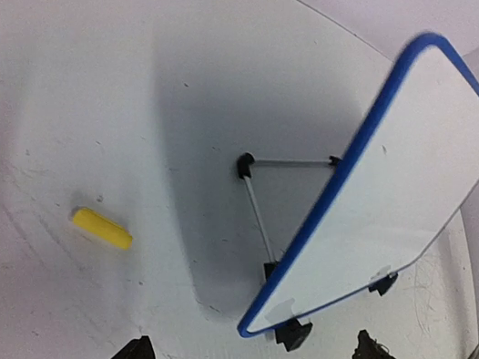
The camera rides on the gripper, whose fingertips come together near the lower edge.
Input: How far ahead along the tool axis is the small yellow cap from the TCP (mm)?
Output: 94 millimetres
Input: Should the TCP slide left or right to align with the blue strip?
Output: Right
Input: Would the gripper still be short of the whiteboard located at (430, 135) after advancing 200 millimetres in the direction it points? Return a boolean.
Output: False
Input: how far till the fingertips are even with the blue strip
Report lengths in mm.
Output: 53 millimetres
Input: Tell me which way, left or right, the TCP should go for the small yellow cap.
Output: Left
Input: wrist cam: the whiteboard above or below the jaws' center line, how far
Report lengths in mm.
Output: 54 millimetres up
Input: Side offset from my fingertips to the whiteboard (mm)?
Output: 94 millimetres right
